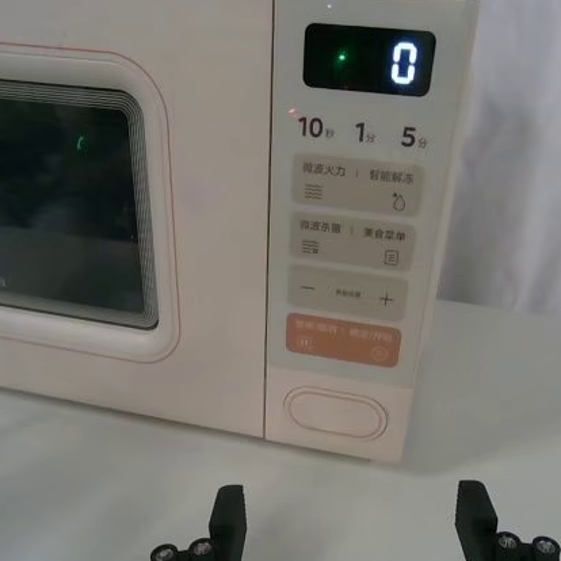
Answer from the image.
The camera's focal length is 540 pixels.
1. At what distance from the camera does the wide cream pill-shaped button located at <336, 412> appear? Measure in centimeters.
approx. 29.4 centimeters
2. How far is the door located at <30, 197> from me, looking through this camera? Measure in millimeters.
approx. 279 millimeters
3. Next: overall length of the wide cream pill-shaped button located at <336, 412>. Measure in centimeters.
approx. 5.8 centimeters
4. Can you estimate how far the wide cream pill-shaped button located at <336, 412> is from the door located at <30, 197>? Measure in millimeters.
approx. 199 millimeters
